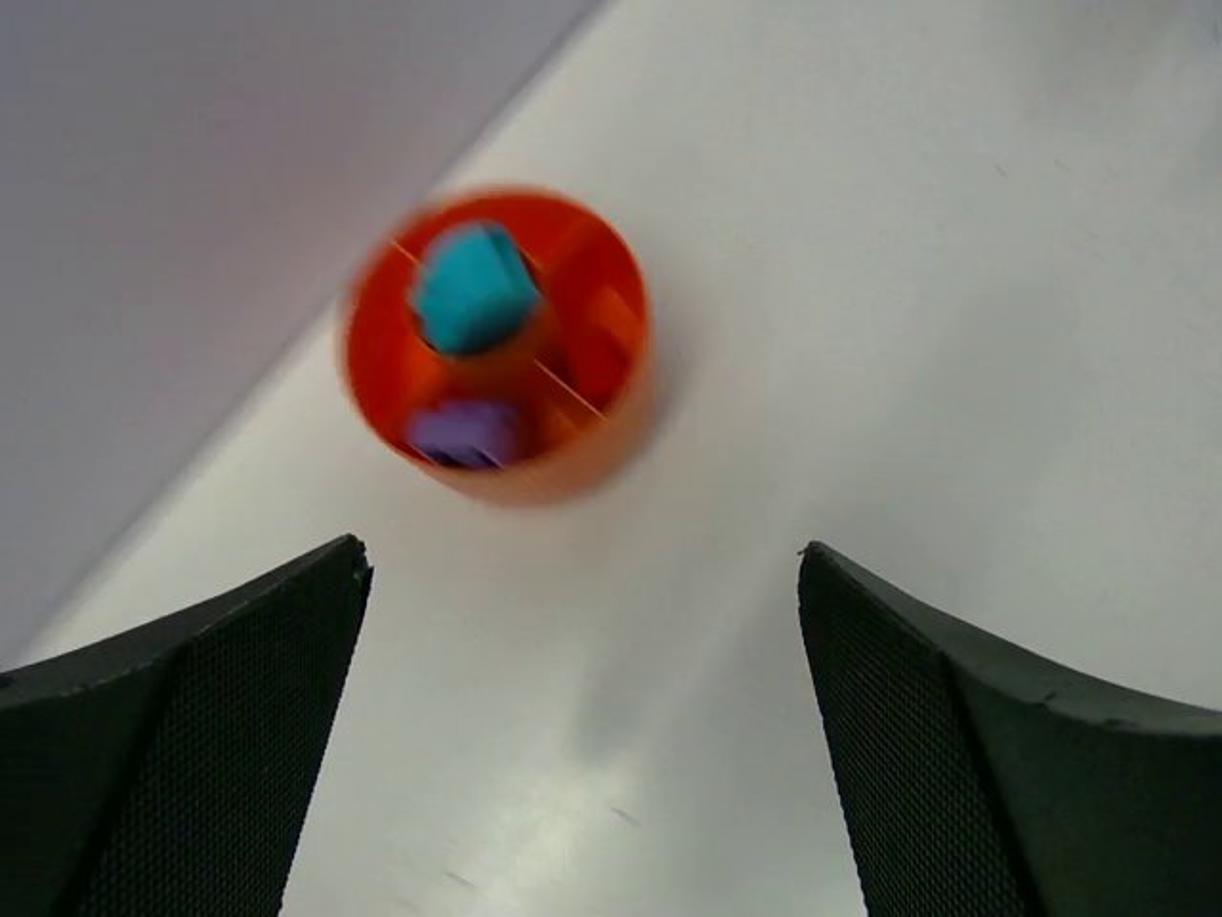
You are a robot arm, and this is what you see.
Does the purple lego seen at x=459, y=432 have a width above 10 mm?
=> Yes
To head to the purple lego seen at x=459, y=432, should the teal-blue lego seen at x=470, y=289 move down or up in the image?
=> Down
